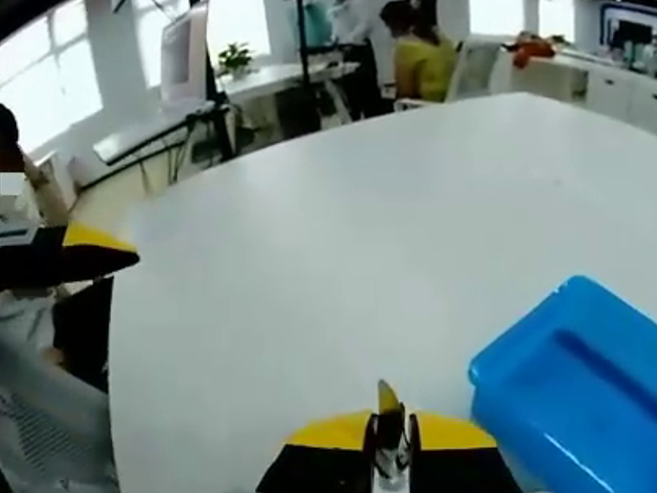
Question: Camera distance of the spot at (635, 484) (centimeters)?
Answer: 10 centimeters

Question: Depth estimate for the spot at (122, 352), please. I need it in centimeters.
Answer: 29 centimeters

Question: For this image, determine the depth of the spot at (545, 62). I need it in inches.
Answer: 84 inches

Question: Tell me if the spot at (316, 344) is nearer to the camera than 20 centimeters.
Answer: no

